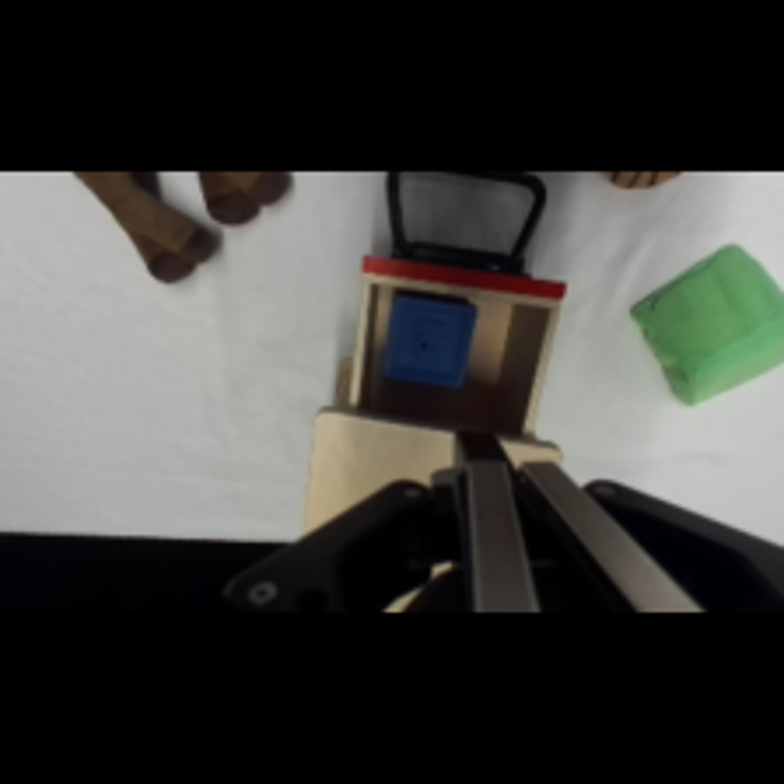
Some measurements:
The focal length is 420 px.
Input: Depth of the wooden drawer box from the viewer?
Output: It's roughly 31.0 cm from the lens.
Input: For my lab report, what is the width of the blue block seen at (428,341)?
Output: Best guess: 5.6 cm.
